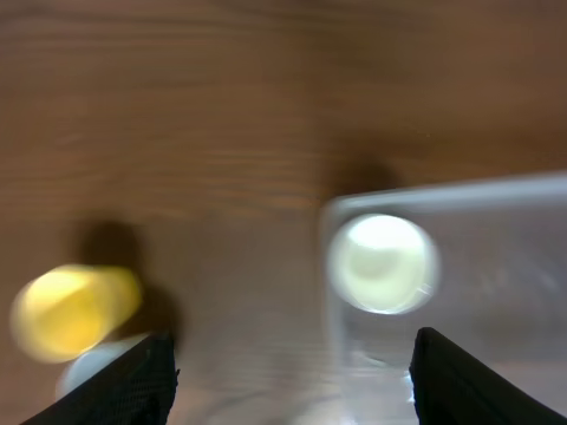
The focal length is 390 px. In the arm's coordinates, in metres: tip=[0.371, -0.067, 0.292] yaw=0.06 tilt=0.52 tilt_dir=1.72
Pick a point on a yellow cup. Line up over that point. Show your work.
Yellow cup: pixel (71, 309)
Where the gripper would land: (299, 264)
Gap right in the image: about -0.214 m
Gap up in the image: about -0.043 m
Image right, in the arm's axes = (cos(yaw), sin(yaw)) = (cos(0.06), sin(0.06)) = (0.998, 0.060)
Image up, in the arm's axes = (-sin(yaw), cos(yaw)) = (-0.060, 0.998)
Move = gap right * image right + gap up * image up = -0.214 * (0.998, 0.060) + (-0.043) * (-0.060, 0.998) = (-0.211, -0.056) m
New position = tip + move = (0.371, -0.067) + (-0.211, -0.056) = (0.160, -0.123) m
Distance to move = sqrt((-0.211)^2 + (-0.056)^2) = 0.218 m
Lined up already (within 0.02 m)? 0.218 >= 0.02, so no
